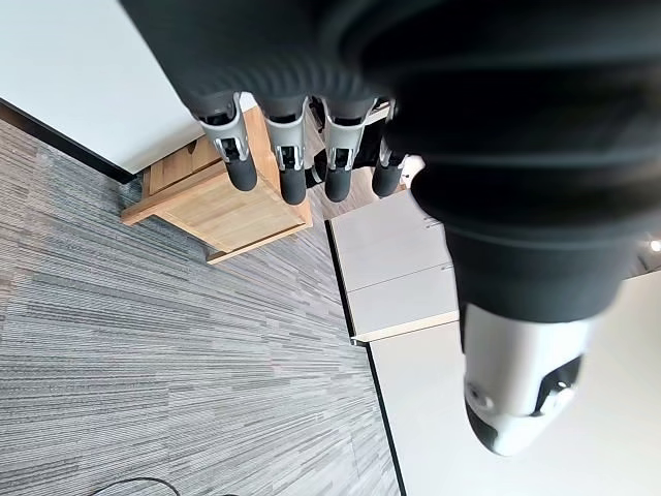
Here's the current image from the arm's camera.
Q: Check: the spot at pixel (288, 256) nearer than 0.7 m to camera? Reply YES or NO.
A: NO
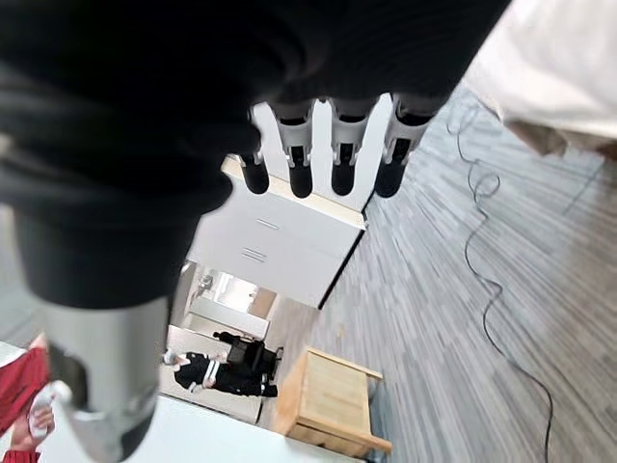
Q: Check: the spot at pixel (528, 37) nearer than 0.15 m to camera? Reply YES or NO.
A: NO
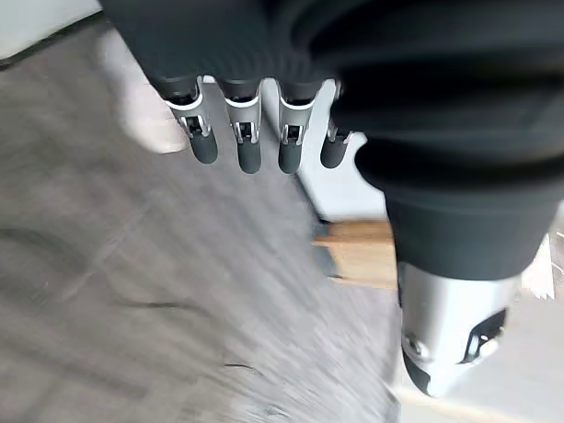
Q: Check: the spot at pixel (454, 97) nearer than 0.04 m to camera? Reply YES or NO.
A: NO
